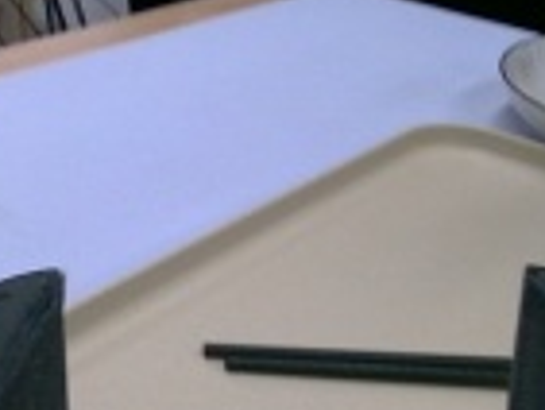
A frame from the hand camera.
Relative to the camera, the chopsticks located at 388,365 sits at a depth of 26.5 cm.
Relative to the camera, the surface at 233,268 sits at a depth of 31.5 cm.
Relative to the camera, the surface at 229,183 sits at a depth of 38.2 cm.
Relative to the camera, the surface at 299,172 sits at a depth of 39.8 cm.
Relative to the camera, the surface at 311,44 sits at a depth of 57.6 cm.
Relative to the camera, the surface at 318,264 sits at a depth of 32.2 cm.
